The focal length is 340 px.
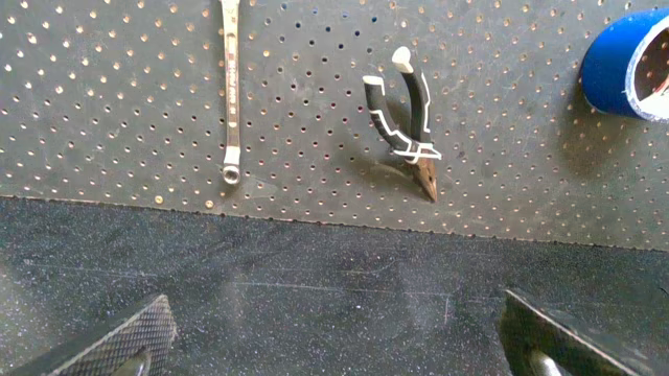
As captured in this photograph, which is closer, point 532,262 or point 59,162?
point 59,162

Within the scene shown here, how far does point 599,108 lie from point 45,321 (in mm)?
503

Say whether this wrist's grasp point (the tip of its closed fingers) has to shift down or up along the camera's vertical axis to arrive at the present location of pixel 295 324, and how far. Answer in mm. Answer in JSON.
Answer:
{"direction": "down", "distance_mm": 69}

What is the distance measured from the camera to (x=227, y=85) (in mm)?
302

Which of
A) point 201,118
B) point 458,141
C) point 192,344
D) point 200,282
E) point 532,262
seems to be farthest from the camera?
point 532,262

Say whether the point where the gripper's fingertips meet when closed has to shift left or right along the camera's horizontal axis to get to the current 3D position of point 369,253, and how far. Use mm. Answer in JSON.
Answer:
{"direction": "right", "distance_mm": 42}

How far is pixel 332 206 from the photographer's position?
14.48 inches

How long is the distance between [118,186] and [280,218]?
17.0 cm

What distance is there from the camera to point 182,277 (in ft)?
0.94

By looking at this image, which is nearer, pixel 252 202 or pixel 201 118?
pixel 201 118

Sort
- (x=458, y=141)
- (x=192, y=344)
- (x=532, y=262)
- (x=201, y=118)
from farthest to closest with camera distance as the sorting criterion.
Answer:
(x=532, y=262) > (x=458, y=141) > (x=201, y=118) > (x=192, y=344)

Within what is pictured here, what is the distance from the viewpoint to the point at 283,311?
0.889ft

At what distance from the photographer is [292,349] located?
244 millimetres

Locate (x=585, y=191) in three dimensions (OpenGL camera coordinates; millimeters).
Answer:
(286, -3, -371)

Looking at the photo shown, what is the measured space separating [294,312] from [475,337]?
147mm

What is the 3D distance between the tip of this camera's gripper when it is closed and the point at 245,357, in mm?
171

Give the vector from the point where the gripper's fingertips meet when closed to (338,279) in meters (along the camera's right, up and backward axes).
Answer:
(0.010, -0.047, -0.212)

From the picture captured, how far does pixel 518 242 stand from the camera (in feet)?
1.28

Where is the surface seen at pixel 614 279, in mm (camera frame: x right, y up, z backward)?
(305, -96, -356)

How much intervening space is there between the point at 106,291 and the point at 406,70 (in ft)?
0.98

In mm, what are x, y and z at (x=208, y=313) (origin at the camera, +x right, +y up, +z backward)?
(-92, -96, -260)

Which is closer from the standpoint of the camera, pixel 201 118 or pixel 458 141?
pixel 201 118

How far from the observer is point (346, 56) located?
302 millimetres

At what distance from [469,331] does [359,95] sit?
22.7cm

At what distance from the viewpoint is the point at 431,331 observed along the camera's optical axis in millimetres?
273

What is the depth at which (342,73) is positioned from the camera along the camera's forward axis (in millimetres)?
308

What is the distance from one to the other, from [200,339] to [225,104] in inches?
7.92
